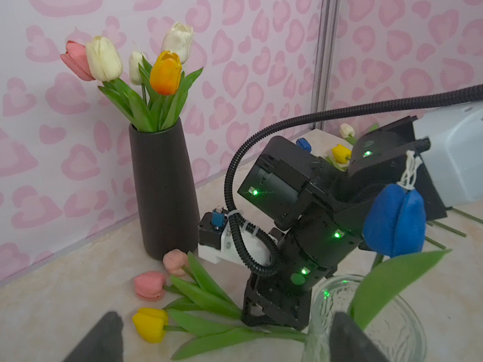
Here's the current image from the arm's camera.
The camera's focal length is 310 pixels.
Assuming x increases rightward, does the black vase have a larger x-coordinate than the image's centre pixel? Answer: No.
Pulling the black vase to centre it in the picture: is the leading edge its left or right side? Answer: Right.
